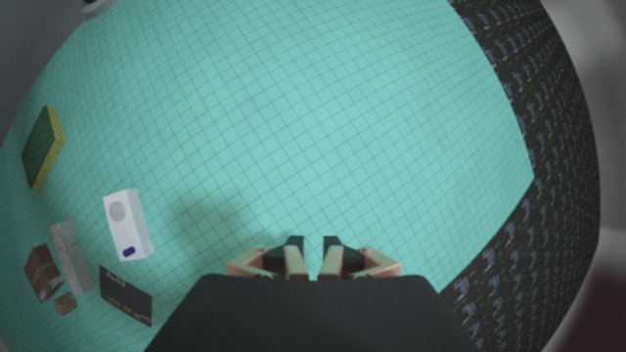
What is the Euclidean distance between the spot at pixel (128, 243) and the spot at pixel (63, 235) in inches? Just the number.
4.8
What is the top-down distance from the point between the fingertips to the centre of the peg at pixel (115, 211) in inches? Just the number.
7.2
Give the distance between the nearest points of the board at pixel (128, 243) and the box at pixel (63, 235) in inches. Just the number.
3.7
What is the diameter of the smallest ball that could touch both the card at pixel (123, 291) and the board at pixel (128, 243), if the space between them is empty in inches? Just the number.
1.5
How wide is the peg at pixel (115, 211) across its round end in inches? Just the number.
0.8
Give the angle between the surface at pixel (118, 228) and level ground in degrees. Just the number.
0
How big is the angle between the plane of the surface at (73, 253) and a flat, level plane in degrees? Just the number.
89
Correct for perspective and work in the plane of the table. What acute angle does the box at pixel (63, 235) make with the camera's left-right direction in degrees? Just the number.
74
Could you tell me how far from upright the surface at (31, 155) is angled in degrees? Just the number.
90
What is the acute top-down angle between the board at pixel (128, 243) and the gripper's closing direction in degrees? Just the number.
76
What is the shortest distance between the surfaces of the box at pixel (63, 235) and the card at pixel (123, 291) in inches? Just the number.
0.3
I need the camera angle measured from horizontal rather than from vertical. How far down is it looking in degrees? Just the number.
82
